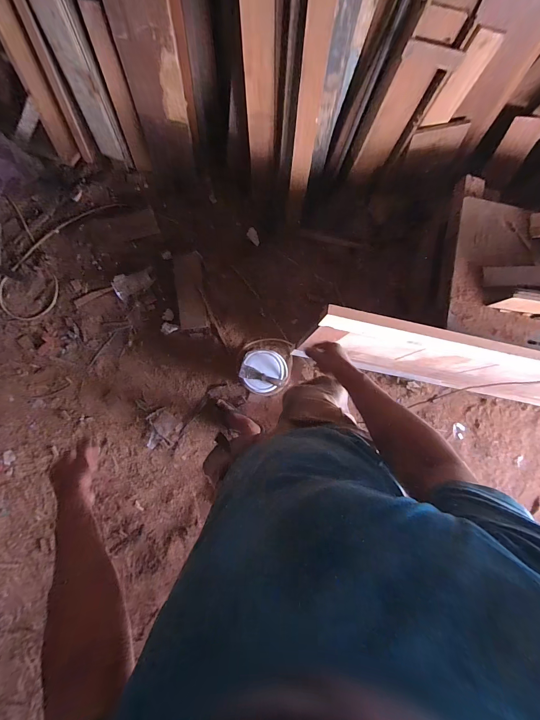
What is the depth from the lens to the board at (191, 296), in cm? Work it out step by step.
Opposite edges: (184, 253), (195, 331)
Actual size across the line of sight ~ 36.1 cm
Size in the image = sqrt((195 - 184)**2 + (331 - 253)**2) = 79 px
Focal length ~ 310 px
Depth = focal length * actual size / size in the image = 310 * 36.1 / 79 = 141.7 cm
